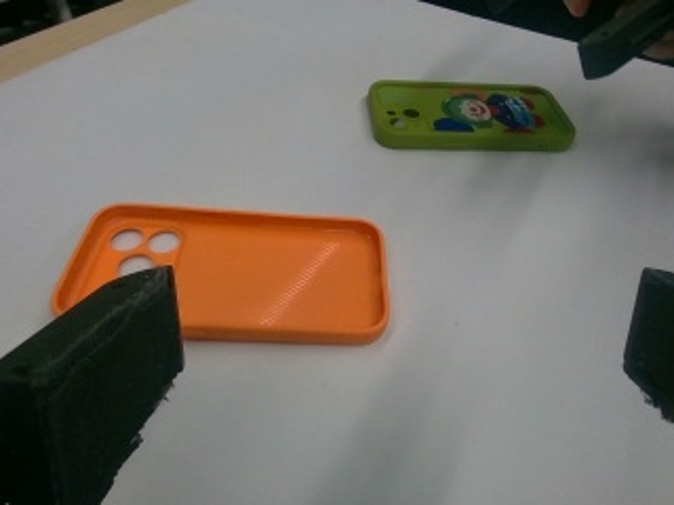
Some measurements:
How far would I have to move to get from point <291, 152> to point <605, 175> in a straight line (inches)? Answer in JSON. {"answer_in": 8.7}
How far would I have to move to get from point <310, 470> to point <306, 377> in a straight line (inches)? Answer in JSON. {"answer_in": 1.5}
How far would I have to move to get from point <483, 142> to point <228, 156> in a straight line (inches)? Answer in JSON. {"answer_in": 6.9}
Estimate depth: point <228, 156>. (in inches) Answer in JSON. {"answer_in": 11.8}
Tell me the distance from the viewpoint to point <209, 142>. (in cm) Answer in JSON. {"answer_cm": 30.9}
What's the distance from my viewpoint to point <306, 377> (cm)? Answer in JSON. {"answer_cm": 19.9}
